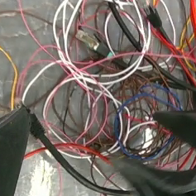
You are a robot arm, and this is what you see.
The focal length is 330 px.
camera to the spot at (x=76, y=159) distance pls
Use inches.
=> I'd say 13.7in.
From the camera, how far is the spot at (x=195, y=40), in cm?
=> 41.6cm.
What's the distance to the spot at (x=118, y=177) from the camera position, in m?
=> I'd estimate 0.366m.
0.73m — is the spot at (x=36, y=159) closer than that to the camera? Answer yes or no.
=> Yes
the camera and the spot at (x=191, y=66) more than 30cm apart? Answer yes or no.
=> Yes
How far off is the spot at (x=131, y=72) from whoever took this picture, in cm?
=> Its depth is about 34.1cm.
